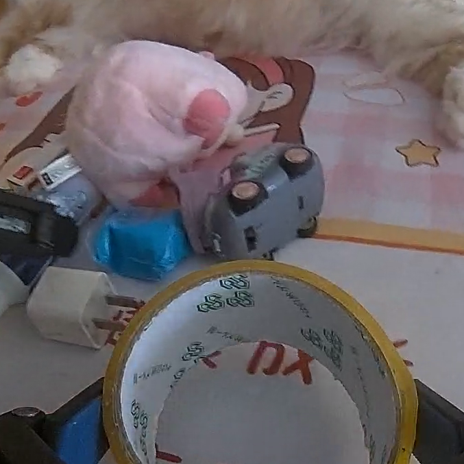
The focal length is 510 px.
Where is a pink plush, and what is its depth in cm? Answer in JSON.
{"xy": [152, 107], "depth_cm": 21.6}
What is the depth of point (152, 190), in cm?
24.2
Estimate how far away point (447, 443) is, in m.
0.098
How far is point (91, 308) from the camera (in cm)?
20.1
